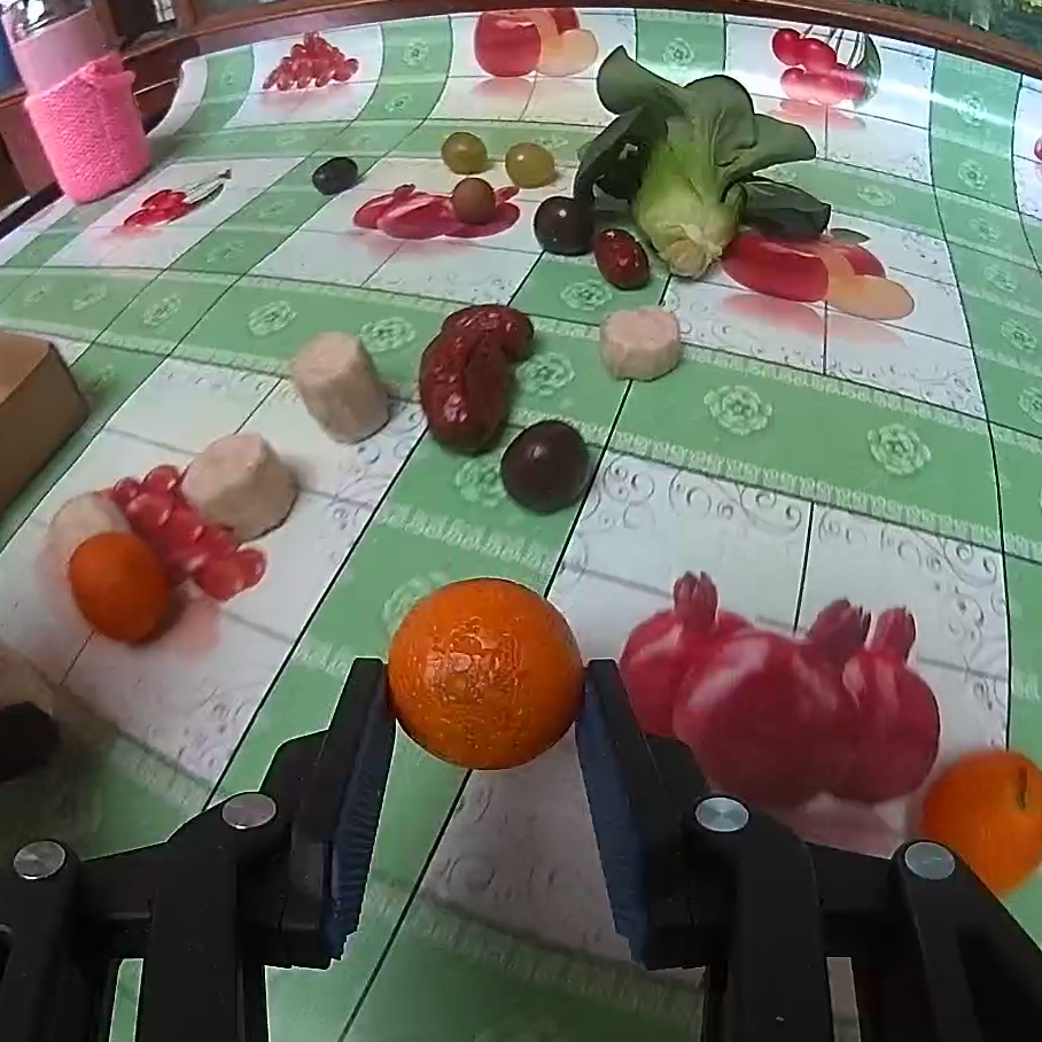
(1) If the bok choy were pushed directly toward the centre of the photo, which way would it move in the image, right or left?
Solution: left
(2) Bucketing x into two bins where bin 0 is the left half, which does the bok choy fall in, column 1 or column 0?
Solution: column 1
